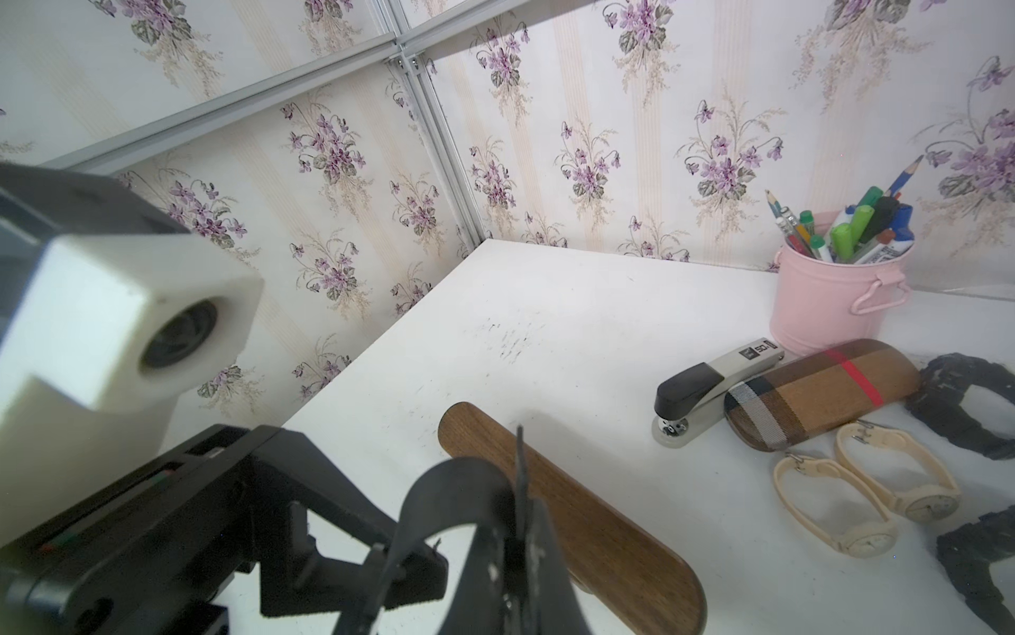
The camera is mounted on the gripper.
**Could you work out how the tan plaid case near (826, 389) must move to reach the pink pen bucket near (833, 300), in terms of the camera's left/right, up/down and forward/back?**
Right by 19 millimetres, up by 74 millimetres and forward by 14 millimetres

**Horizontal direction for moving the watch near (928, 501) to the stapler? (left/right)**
Left

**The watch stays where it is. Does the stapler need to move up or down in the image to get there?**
Down

